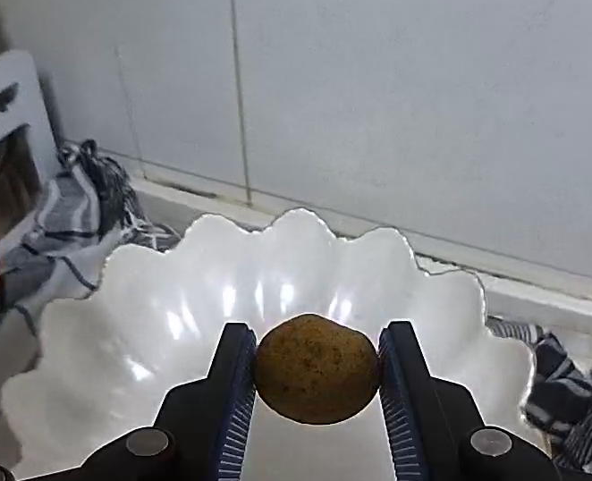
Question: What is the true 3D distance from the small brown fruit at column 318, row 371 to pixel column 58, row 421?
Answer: Measured in 3D, the distance from the small brown fruit at column 318, row 371 to pixel column 58, row 421 is 23.1 centimetres.

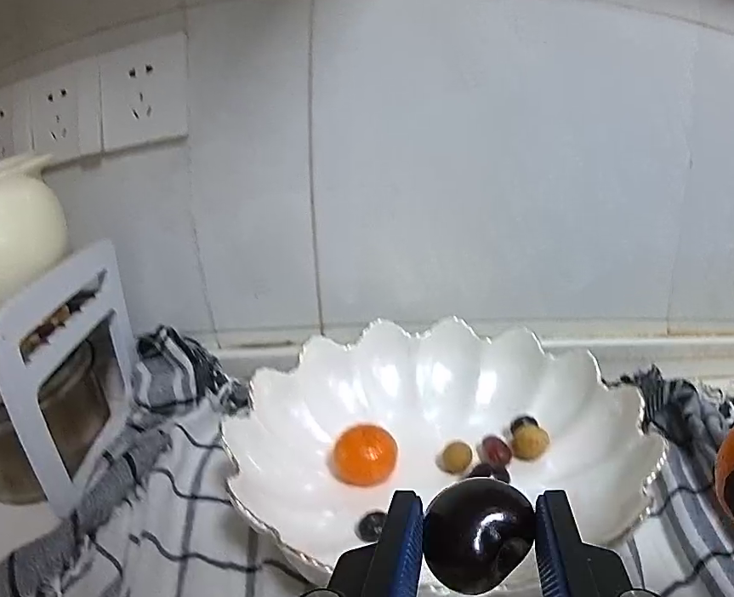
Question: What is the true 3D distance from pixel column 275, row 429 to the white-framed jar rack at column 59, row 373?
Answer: Measured in 3D, the distance from pixel column 275, row 429 to the white-framed jar rack at column 59, row 373 is 18.2 centimetres.

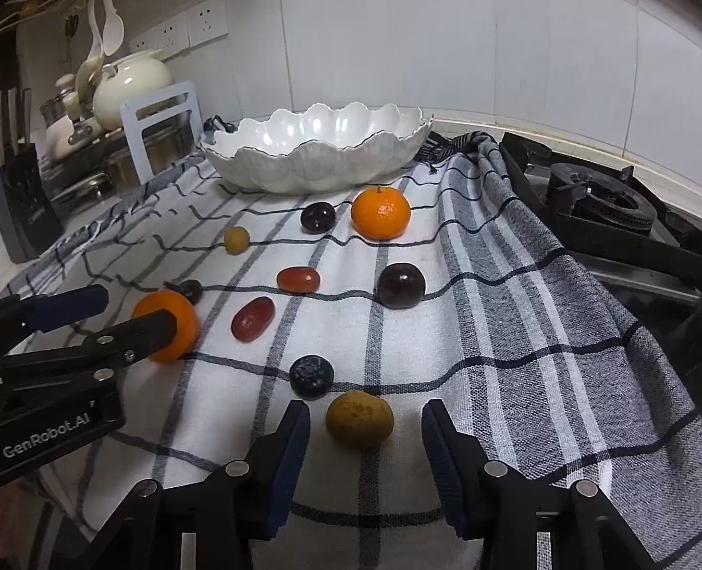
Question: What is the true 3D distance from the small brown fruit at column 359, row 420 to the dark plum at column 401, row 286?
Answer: Measured in 3D, the distance from the small brown fruit at column 359, row 420 to the dark plum at column 401, row 286 is 8.6 centimetres.

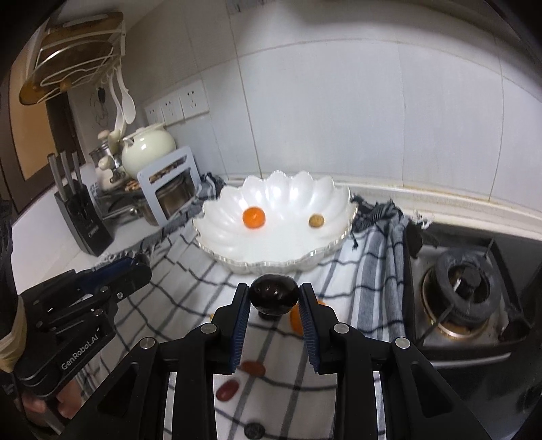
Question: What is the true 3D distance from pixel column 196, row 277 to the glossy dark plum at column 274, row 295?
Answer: Measured in 3D, the distance from pixel column 196, row 277 to the glossy dark plum at column 274, row 295 is 26.6 centimetres.

